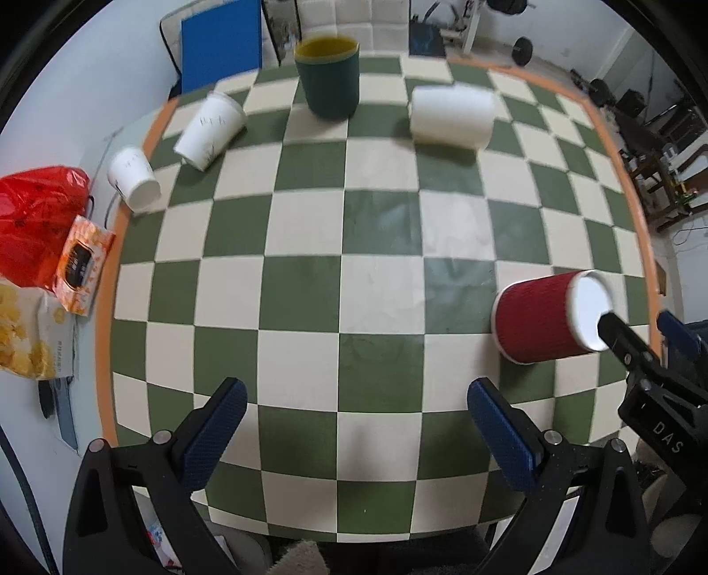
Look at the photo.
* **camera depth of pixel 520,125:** 11.3 in
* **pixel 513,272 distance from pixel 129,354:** 18.8 in
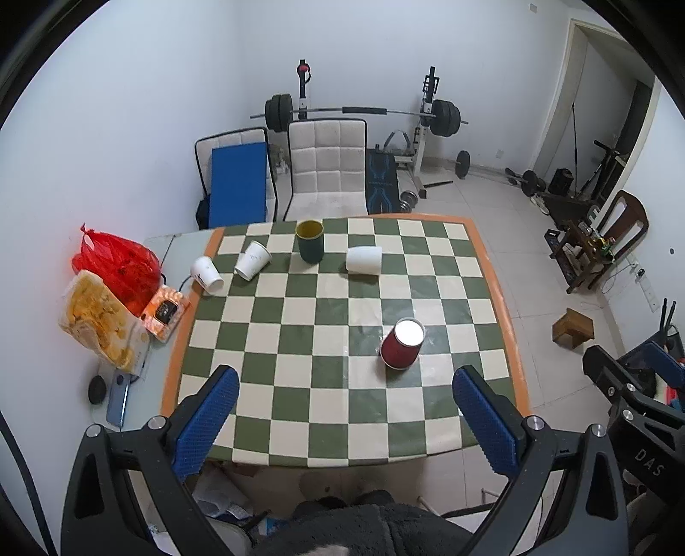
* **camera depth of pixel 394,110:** 68.2 in
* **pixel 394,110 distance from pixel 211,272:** 76.5 in
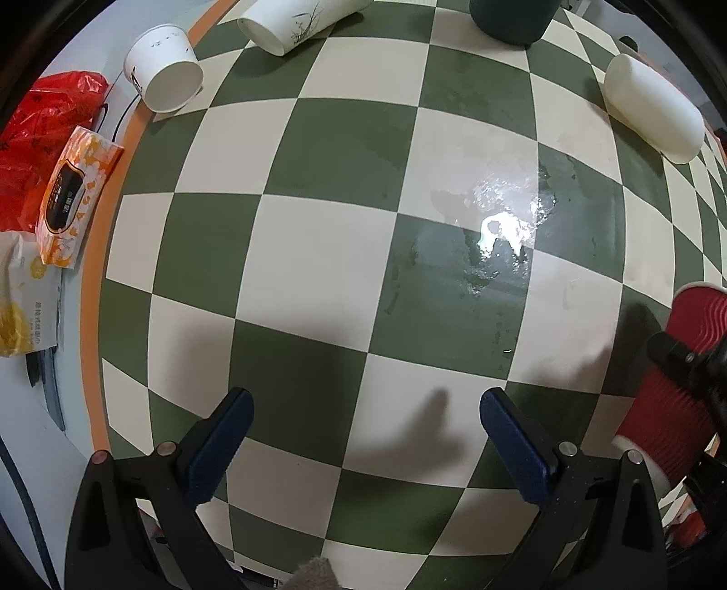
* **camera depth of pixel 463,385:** 5.6 in
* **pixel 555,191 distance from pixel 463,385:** 5.2 in
